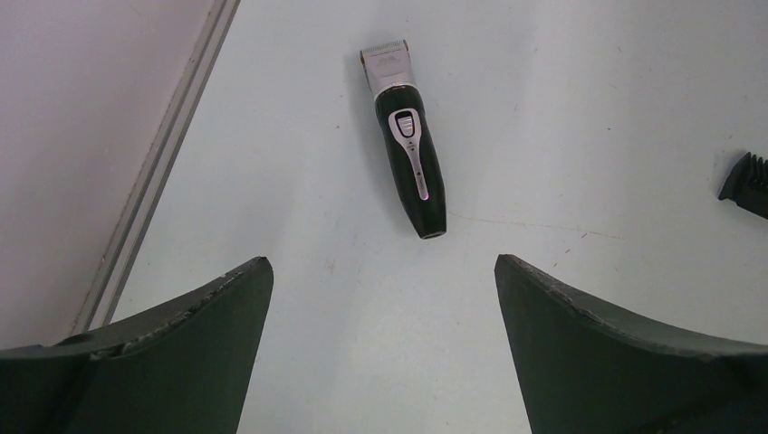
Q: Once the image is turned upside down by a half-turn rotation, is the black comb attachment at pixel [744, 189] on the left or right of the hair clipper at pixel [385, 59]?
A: left
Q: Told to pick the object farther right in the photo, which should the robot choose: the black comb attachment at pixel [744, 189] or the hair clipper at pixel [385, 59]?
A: the black comb attachment
